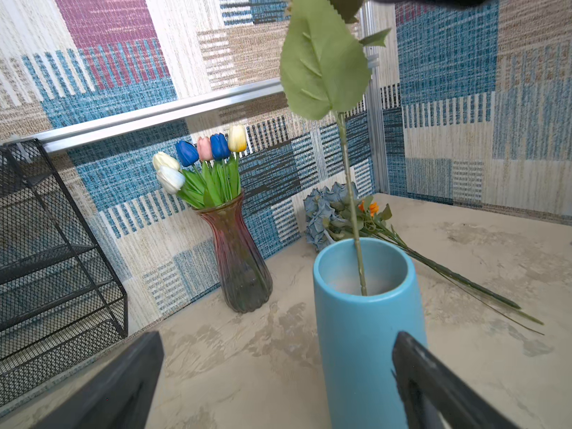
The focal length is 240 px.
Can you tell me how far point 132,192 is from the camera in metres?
0.465

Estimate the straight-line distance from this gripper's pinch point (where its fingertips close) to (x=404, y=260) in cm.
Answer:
12.1

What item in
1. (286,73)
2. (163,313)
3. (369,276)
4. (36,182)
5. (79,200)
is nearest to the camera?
(286,73)

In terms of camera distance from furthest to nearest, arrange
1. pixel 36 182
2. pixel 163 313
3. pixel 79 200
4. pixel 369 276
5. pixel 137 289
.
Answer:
pixel 163 313 > pixel 137 289 > pixel 79 200 > pixel 36 182 > pixel 369 276

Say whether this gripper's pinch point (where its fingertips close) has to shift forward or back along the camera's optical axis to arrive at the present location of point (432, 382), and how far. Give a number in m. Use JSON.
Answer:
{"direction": "back", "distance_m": 0.022}

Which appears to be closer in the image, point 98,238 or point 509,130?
point 98,238

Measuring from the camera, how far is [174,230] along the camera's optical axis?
20.59 inches

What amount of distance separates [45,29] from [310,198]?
0.547 meters

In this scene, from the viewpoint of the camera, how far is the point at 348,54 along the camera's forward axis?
0.604 feet

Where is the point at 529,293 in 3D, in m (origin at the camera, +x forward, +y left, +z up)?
(0.377, -0.362, -0.110)

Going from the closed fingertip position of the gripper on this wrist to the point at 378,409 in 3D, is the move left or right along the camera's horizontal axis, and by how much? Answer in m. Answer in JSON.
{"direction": "right", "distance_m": 0.068}

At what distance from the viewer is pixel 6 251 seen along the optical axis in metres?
0.378

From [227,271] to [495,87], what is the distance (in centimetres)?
67.2

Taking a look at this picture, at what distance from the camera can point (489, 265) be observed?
0.441 m

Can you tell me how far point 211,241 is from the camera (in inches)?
22.55

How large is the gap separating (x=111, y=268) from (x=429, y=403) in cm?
51.3

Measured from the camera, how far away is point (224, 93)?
18.93 inches

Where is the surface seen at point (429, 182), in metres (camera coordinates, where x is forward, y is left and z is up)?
(0.736, -0.428, 0.092)

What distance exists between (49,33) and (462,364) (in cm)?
72.7

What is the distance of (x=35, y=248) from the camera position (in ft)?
1.300

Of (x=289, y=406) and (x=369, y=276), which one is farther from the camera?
(x=289, y=406)

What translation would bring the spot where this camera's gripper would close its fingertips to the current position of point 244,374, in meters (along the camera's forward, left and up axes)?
(0.265, 0.059, -0.175)

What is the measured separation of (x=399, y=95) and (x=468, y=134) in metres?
0.209

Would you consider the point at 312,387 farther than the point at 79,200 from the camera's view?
No

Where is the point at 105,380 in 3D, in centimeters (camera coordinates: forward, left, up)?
(6.8, 5.2, -4.5)

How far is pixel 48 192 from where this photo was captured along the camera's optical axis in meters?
0.370

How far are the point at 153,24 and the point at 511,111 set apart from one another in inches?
29.14
